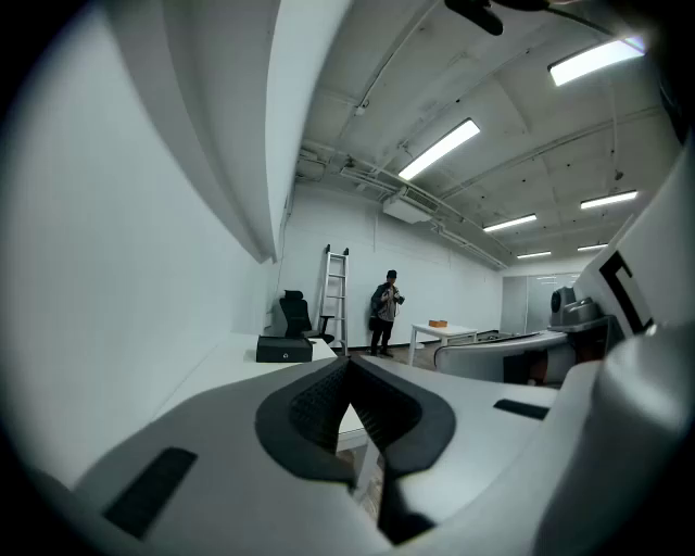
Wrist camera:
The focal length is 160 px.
Q: Check whether the distance from the camera to the spot at pixel <242, 291> is below 0.9 m.
A: no
Q: Could you estimate how far the spot at pixel <260, 345> is from the camera? Round it.
A: 0.6 m
Q: How far away does the spot at pixel <462, 293> sit from the point where this was shot? Round it.
A: 4.4 m
Q: Give me the range from the camera to the spot at pixel <375, 281>. Round it.
A: 3.3 m
Q: Camera distance of the spot at pixel <333, 226>? Round it.
A: 3.1 m
Q: How far back from the lens is the spot at pixel <369, 275>? Round it.
A: 3.2 m
